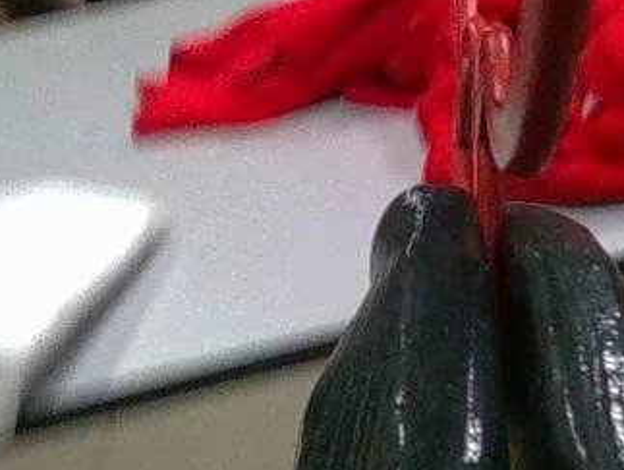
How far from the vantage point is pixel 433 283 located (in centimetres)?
7.1

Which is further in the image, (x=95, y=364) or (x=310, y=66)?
(x=310, y=66)

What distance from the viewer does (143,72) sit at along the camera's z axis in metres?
0.682

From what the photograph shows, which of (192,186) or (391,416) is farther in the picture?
(192,186)

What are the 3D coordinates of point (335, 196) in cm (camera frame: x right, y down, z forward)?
(1.2, -2.0, 40.1)

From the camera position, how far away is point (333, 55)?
0.479 meters

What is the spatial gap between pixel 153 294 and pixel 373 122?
168 millimetres

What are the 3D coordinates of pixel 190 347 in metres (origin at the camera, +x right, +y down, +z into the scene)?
(-0.047, 0.044, 0.327)

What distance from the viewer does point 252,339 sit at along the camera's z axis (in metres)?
0.322

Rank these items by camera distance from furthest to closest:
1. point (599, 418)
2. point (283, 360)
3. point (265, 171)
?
point (265, 171) → point (283, 360) → point (599, 418)

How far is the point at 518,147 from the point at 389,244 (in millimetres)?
22

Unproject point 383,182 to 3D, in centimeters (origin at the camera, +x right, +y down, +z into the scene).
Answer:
(3.7, -2.7, 39.8)

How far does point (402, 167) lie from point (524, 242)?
33.2cm

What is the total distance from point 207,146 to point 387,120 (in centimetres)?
11.9

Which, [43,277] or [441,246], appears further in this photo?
[43,277]

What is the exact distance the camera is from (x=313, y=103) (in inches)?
19.67

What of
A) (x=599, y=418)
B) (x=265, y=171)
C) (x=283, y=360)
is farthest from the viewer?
(x=265, y=171)

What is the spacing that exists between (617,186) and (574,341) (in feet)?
0.893

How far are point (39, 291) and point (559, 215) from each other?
282mm

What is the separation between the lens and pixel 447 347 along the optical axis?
65 mm

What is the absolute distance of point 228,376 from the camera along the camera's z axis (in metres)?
0.307

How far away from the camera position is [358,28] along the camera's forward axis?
47.1cm

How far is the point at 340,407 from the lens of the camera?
65mm
